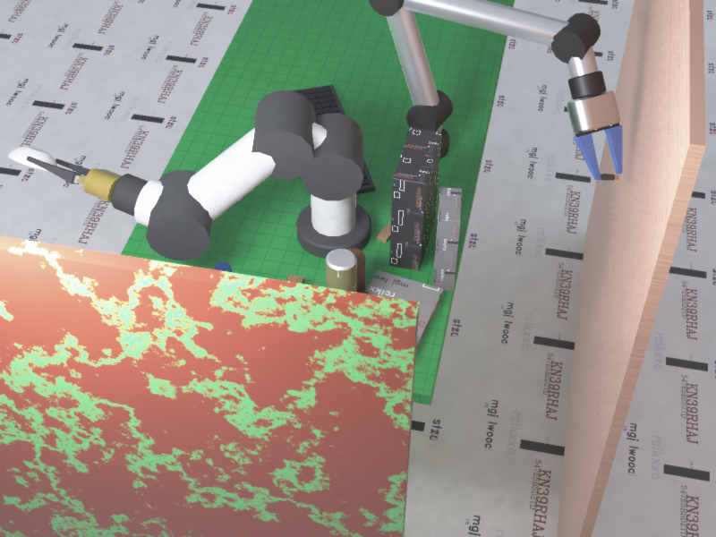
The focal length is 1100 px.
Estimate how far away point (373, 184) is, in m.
2.206
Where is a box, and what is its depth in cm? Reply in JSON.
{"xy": [447, 238], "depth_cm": 192.8}
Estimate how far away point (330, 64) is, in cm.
252.2
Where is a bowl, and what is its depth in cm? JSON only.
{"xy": [33, 153], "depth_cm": 196.6}
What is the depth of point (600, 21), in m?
4.193
